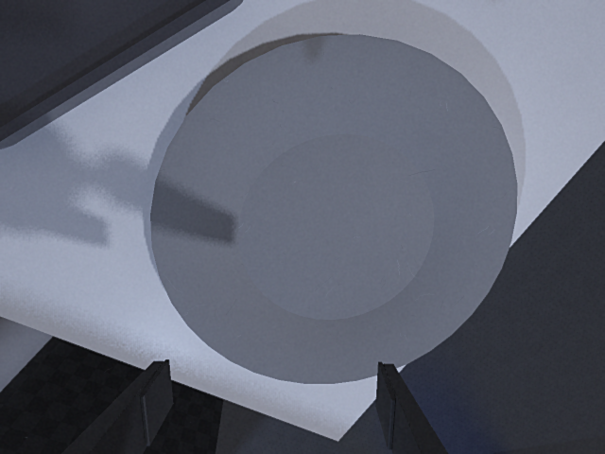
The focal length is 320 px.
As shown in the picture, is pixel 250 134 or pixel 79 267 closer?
pixel 250 134

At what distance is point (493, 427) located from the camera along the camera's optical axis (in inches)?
53.70

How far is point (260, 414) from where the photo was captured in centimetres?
119.7

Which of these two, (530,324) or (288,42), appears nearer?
(288,42)

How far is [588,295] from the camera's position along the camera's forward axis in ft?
3.803

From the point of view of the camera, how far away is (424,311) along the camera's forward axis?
0.738 ft

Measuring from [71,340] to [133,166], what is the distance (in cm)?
13.2

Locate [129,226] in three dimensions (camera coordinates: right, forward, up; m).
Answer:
(-0.105, 0.193, 0.000)

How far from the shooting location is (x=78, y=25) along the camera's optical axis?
0.153m

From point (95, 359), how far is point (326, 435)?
470mm

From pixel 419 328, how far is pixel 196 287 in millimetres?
158

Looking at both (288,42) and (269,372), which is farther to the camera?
(269,372)

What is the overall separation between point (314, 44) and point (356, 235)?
0.112 metres

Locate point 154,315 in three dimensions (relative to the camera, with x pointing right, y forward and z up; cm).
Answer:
(-10.1, 21.6, -6.0)

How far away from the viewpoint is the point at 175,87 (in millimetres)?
169

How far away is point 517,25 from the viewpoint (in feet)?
0.577

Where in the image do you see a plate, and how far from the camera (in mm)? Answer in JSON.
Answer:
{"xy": [334, 209], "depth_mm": 198}

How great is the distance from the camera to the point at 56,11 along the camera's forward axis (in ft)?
0.493
